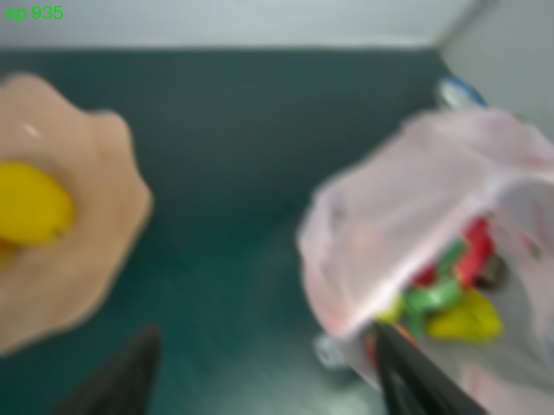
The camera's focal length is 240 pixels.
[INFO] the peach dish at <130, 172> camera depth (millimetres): 253
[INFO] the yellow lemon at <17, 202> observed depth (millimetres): 207
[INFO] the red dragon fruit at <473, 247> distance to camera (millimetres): 320
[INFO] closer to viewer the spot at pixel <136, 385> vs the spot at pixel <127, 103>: spot at pixel <136, 385>
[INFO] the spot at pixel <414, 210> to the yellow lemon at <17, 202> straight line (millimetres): 334
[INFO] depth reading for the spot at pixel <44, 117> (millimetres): 254
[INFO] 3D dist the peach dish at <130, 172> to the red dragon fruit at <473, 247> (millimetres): 419
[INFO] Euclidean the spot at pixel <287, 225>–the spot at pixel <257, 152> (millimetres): 118
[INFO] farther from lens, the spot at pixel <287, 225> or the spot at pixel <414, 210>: spot at pixel <287, 225>
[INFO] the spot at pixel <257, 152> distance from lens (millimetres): 378
